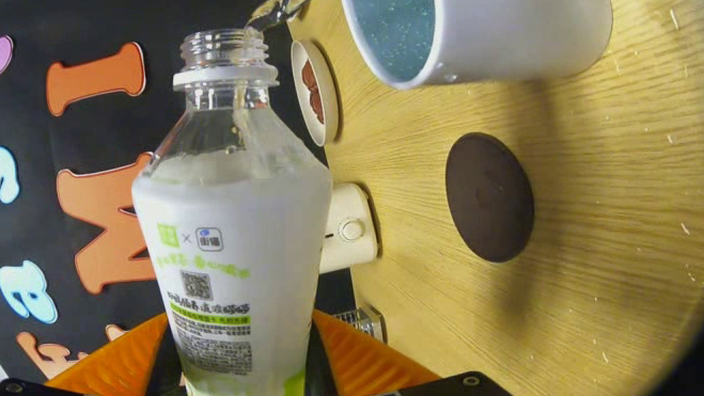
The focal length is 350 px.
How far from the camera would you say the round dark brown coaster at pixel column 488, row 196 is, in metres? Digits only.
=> 0.21
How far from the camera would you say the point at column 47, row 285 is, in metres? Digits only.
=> 0.63
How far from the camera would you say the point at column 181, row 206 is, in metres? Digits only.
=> 0.08
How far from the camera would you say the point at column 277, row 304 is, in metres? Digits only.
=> 0.10
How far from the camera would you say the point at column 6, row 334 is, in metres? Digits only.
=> 0.63
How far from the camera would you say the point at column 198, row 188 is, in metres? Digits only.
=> 0.08
